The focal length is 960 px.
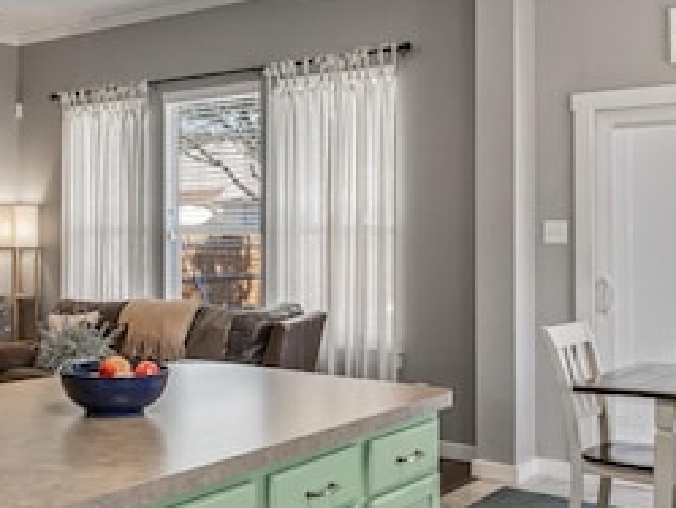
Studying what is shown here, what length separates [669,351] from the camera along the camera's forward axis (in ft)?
17.3

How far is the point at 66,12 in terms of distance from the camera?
22.6 ft

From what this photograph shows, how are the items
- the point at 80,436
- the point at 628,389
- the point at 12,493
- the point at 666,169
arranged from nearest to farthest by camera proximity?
the point at 12,493 → the point at 80,436 → the point at 628,389 → the point at 666,169

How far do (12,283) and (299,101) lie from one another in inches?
112

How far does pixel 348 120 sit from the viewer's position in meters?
6.05

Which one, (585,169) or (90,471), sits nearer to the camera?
(90,471)

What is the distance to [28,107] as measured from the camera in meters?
7.54

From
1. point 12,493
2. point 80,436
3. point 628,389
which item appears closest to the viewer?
point 12,493

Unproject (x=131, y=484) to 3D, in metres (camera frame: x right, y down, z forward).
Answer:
(-0.35, 0.39, 1.61)

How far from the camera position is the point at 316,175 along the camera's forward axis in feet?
20.3

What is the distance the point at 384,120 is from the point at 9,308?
10.8 feet

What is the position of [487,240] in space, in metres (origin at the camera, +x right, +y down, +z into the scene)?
(0.78, -0.08, 5.44)

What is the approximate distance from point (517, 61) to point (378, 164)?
3.45ft

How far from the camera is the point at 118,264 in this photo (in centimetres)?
700

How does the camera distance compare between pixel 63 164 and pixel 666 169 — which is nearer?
pixel 666 169

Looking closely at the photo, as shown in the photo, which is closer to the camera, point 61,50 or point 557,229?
point 557,229

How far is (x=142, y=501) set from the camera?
1.62 m

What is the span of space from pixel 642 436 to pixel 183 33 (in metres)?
3.91

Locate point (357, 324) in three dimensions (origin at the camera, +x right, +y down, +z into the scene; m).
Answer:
(0.09, 0.43, 6.02)

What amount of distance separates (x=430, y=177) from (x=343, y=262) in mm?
744

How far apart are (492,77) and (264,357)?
1.97 meters

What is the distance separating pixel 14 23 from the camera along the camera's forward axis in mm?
7135

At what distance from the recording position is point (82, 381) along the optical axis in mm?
2174
